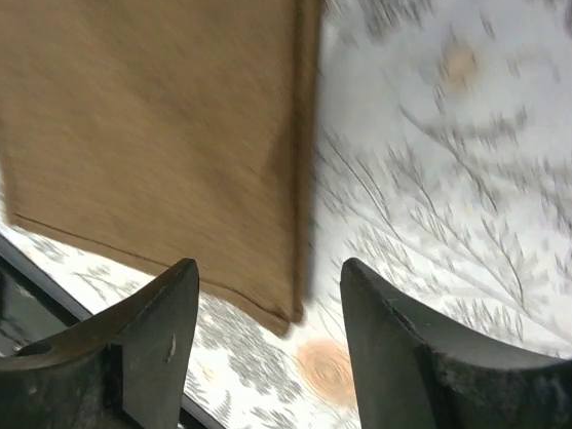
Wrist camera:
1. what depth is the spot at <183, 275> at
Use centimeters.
12.5 centimeters
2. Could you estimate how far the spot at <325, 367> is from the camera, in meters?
0.239 meters
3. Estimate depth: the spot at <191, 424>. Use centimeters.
32.5 centimeters
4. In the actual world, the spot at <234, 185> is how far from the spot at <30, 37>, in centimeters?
15.0 centimeters
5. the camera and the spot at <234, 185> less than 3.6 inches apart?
No
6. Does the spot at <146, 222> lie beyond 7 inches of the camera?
Yes
